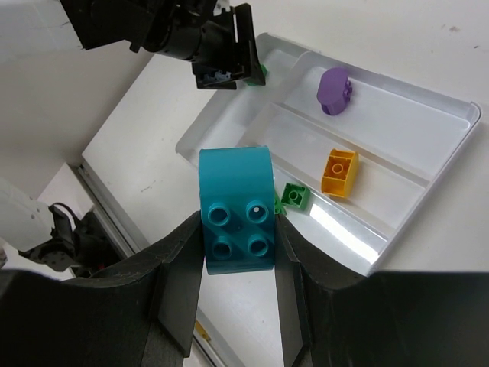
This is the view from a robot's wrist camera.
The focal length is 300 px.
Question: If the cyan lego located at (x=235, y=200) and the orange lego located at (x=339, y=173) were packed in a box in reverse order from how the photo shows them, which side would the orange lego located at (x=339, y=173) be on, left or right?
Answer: left

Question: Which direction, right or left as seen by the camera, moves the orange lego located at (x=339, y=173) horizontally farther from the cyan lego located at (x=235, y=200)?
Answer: right

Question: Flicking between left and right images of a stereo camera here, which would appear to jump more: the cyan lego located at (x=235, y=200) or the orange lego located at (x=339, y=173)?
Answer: the cyan lego

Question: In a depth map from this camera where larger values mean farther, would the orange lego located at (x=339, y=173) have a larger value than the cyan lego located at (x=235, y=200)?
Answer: yes

